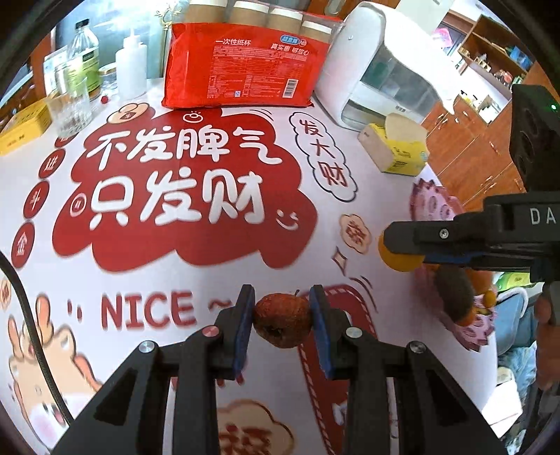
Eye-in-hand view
Quick one: the spot at pixel <170, 77> nearer the lens than the spot at pixel <130, 218>? Write 1 for yes and 0 for no. Answer: 0
Quick one: the spot at pixel <176, 360> nearer the lens than the spot at pixel <119, 270>? Write 1 for yes and 0 for no. Answer: 1
Quick one: the spot at pixel <282, 391> nearer the lens than the spot at pixel <165, 86>? Write 1 for yes and 0 for no. Answer: 1
The spot at pixel <232, 136> is how far from the camera? Reply in plain English. Answer: I'd say 28.3 cm.
